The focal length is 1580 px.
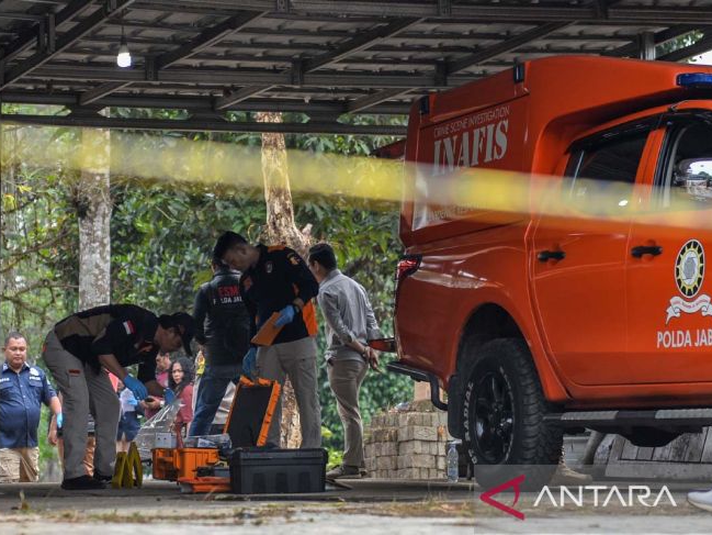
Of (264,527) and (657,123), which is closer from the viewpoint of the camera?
(264,527)

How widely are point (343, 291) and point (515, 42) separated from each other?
2.62 metres

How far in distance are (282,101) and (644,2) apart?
14.1 feet

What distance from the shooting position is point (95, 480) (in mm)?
11574

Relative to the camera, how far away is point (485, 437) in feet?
31.9

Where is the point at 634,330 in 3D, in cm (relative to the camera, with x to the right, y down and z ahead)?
(151, 34, 854)

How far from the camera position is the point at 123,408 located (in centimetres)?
1901

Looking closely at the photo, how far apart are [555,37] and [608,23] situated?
1.14 meters

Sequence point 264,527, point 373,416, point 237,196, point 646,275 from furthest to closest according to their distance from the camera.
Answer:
point 237,196
point 373,416
point 646,275
point 264,527

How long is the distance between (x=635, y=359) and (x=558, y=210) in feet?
3.92

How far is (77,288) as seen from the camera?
28.6 meters

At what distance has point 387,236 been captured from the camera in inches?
968

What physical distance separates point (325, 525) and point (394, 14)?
6247 mm

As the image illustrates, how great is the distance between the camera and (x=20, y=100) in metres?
14.9

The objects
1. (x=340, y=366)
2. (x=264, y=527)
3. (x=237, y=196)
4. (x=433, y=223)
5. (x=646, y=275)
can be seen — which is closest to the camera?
(x=264, y=527)

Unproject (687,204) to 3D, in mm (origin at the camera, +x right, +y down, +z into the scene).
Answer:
(1735, -328, 8262)

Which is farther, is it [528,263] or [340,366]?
[340,366]

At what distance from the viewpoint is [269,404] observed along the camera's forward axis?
10.7m

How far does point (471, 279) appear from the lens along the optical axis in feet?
32.5

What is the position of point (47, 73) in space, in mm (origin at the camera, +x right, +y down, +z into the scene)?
(-2663, -1677, 13611)

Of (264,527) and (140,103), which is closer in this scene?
(264,527)

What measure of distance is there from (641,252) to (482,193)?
1697 millimetres

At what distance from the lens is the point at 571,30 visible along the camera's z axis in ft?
44.1
